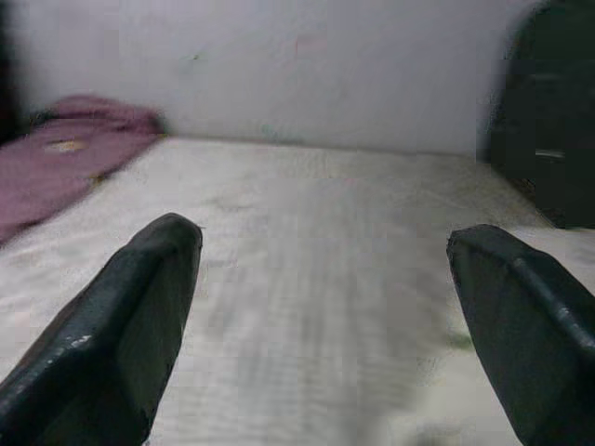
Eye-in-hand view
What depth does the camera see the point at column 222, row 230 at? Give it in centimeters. Close to 91 centimeters.
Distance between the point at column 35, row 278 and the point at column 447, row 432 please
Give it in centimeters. 76 centimeters
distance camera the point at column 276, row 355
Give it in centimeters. Its depth is about 60 centimeters.
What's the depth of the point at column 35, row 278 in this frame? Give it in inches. Depth: 29 inches.
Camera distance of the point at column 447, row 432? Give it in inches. Its depth is about 16 inches.
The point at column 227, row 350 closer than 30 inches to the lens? Yes.
